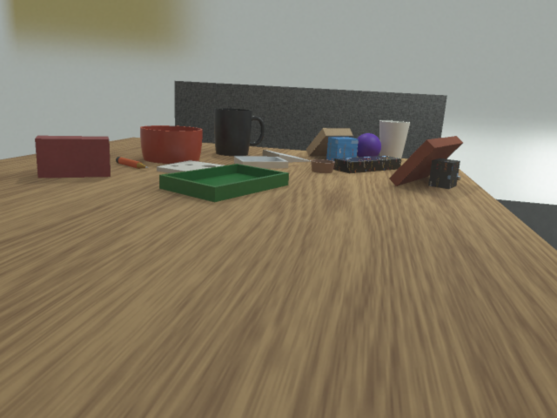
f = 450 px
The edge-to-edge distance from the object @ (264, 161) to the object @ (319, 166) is 1.9 inches.
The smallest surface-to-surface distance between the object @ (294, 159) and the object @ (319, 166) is 3.8 inches.
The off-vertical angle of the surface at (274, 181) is 0°.
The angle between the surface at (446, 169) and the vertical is 0°.
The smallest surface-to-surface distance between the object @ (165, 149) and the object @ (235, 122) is 2.8 inches.
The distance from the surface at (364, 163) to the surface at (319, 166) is 4.1 inches.
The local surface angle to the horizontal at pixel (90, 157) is 90°.
